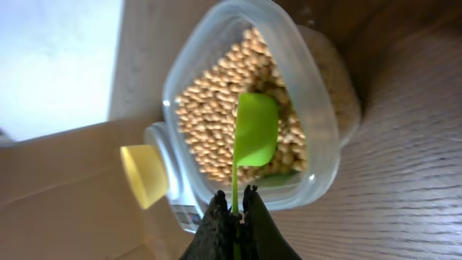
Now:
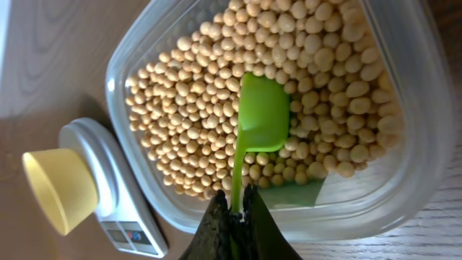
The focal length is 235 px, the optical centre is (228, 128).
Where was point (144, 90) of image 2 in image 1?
[186, 104]
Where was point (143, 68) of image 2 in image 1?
[185, 88]
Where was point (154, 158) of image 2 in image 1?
[193, 152]
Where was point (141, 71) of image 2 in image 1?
[185, 90]
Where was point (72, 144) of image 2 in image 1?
[151, 142]
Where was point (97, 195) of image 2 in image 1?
[167, 182]
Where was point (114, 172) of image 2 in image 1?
[179, 165]
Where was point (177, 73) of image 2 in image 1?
[205, 92]
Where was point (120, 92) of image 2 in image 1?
[172, 105]
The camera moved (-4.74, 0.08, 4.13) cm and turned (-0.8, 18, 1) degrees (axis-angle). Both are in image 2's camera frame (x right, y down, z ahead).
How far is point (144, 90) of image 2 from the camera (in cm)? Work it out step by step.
Match in image 1: (186, 104)
Lens distortion: small
With the camera's turn undone = (186, 104) rotated by (0.8, -18, -1) degrees = (102, 99)
Parallax in x = 102 − 144 = -42 px
Pixels from centre = 102 − 228 = -126 px
Depth = (focal length × move right − pixels from centre × move ahead) / parallax = (235 × (-4.74) − (-126) × 4.13) / (-42) = (-1113.9 − (-520.38)) / (-42) = -593.52 / (-42) = 14.1 cm
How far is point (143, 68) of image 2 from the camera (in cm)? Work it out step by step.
Match in image 1: (185, 88)
Lens distortion: small
With the camera's turn undone = (185, 88) rotated by (0.8, -18, -1) degrees = (100, 81)
Parallax in x = 100 − 143 = -43 px
Pixels from centre = 100 − 228 = -128 px
Depth = (focal length × move right − pixels from centre × move ahead) / parallax = (235 × (-4.74) − (-128) × 4.13) / (-43) = (-1113.9 − (-528.64)) / (-43) = -585.26 / (-43) = 13.6 cm
